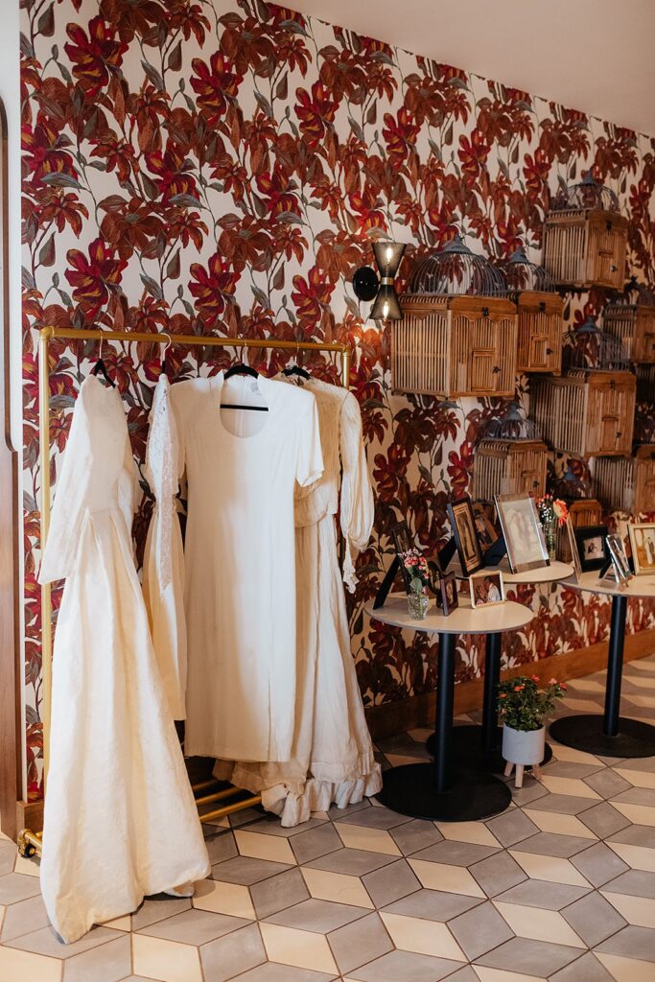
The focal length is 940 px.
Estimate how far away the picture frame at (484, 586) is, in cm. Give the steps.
Endpoints: (484, 568), (484, 605)
Physical size ≈ 14.2 cm
Size in the image = 605 - 568 = 37 px
Depth = focal length * physical size / size in the image = 940 * 14.2 / 37 = 360.8 cm
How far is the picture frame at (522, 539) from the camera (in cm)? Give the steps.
Endpoints: (513, 496), (530, 570)
Physical size ≈ 32.3 cm
Size in the image = sqrt((530 - 513)^2 + (570 - 496)^2) = 76 px
Depth = focal length * physical size / size in the image = 940 * 32.3 / 76 = 399.5 cm
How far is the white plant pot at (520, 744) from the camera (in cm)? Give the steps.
Endpoints: (501, 746), (545, 746)
Physical size ≈ 16.6 cm
Size in the image = 545 - 501 = 44 px
Depth = focal length * physical size / size in the image = 940 * 16.6 / 44 = 354.6 cm
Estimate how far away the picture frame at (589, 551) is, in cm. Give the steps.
Endpoints: (591, 526), (591, 571)
Physical size ≈ 20.6 cm
Size in the image = 571 - 526 = 45 px
Depth = focal length * physical size / size in the image = 940 * 20.6 / 45 = 430.3 cm
